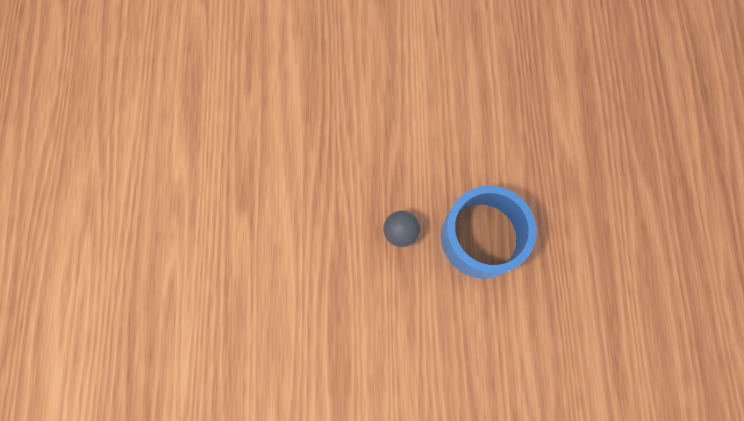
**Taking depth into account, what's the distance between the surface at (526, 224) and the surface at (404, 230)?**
12.8 cm.

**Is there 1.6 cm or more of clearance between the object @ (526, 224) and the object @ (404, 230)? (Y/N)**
Y.

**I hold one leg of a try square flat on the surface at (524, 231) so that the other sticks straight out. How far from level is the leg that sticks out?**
1°.

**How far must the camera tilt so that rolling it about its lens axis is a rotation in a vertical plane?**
76°.

